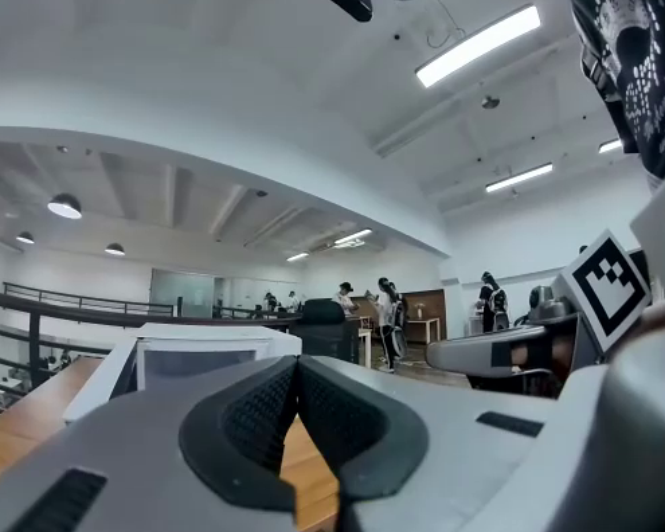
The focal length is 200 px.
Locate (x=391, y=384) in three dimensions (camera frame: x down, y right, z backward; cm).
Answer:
(4.8, 2.5, -7.7)

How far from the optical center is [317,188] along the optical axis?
75.21 inches

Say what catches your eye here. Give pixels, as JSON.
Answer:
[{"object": "microwave", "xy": [203, 355]}]

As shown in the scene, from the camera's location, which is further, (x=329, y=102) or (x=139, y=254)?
(x=139, y=254)

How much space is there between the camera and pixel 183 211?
146.00 inches

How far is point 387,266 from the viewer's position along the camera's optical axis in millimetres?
5666

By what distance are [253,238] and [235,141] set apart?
13.188ft

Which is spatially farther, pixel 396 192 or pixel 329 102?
pixel 396 192

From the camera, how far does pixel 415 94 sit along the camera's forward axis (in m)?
2.088

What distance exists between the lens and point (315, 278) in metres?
5.376

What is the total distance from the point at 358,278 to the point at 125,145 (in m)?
5.263

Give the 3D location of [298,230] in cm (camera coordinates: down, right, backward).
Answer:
(-91.3, -84.3, -504.4)

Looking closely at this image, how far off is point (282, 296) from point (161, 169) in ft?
13.062

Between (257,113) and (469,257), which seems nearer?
(257,113)

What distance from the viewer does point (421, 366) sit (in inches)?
124.22

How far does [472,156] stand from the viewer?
9.919 feet

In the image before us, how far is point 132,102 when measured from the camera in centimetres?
76.2

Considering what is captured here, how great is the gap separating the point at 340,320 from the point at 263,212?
143.08 inches
